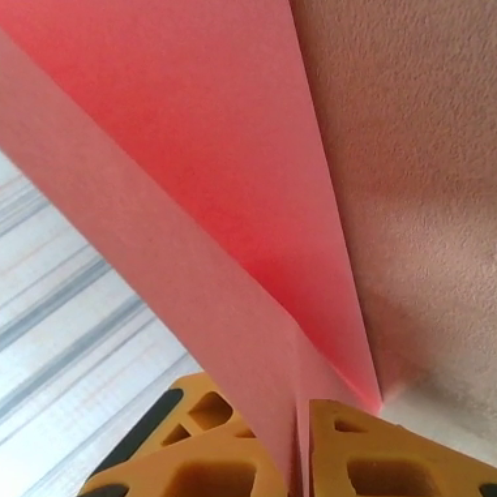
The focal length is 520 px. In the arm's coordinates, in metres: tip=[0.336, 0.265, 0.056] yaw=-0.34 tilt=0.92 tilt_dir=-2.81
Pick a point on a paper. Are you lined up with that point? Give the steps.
Paper: pixel (261, 197)
Spot straight below the gripper: (454, 275)
Gap right in the image ≈ -0.046 m
Gap up in the image ≈ -0.004 m
Image right, in the arm's axes = (cos(yaw), sin(yaw)) = (cos(-0.34), sin(-0.34)) = (0.943, -0.333)
Image up, in the arm's axes = (-sin(yaw), cos(yaw)) = (0.333, 0.943)
Move = gap right · image right + gap up · image up = -0.046 · (0.943, -0.333) + (-0.004) · (0.333, 0.943) = (-0.045, 0.012) m
New position = tip + move = (0.336, 0.265) + (-0.045, 0.012) = (0.291, 0.277) m
Length of the move = √((-0.045)² + 0.012²) = 0.047 m
Lined up (within 0.02 m)? 0.047 ≥ 0.02, so no
